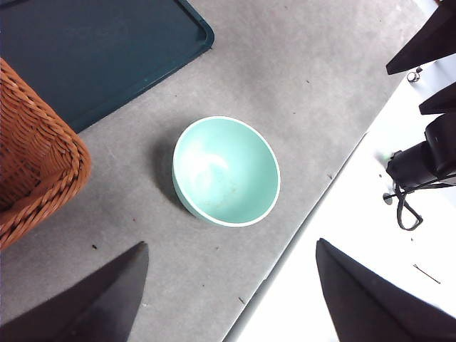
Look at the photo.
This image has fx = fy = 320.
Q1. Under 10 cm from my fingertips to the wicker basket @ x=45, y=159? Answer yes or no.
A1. no

